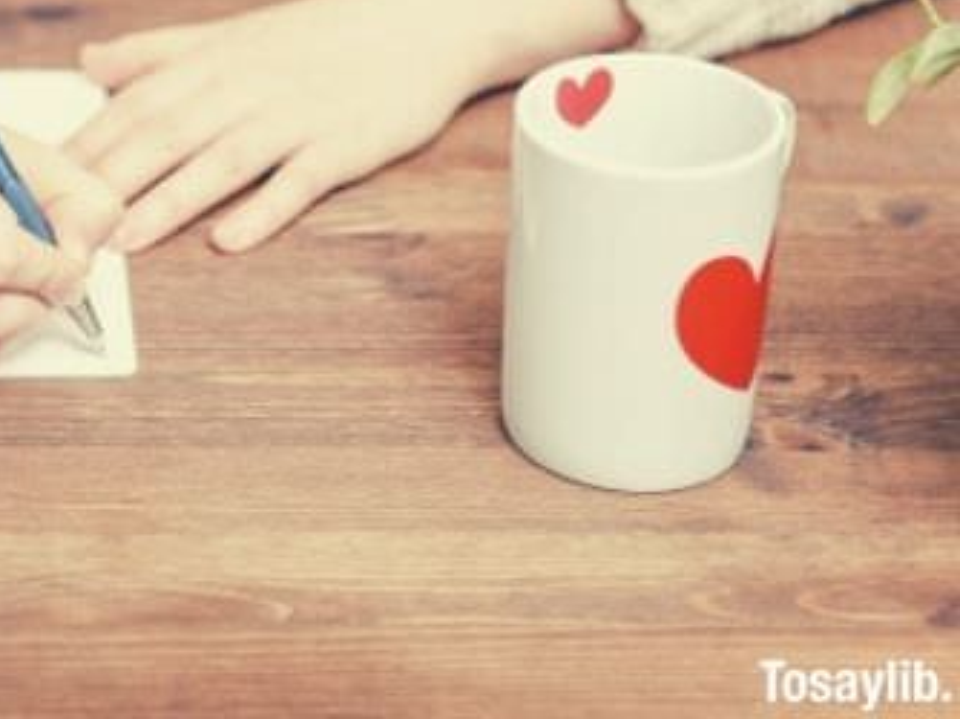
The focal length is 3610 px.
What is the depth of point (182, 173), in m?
1.148
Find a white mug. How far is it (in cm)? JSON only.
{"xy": [639, 266], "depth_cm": 97.1}
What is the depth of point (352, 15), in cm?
122.8
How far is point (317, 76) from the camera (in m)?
1.197
